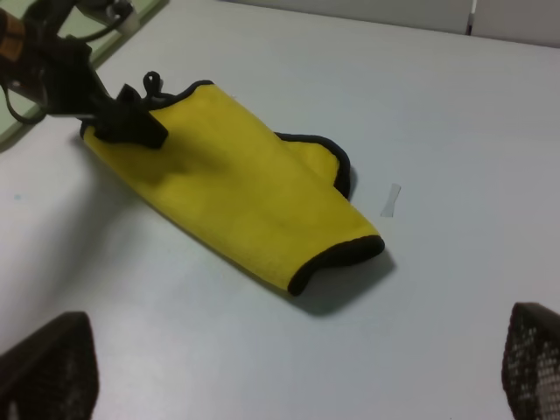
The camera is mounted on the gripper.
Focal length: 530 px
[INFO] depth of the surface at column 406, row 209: 19 inches
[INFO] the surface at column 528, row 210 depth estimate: 18 inches
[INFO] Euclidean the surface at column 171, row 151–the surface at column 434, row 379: 12 inches
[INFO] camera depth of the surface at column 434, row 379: 14 inches
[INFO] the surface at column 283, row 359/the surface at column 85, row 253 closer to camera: the surface at column 283, row 359
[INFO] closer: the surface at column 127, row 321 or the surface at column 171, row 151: the surface at column 127, row 321
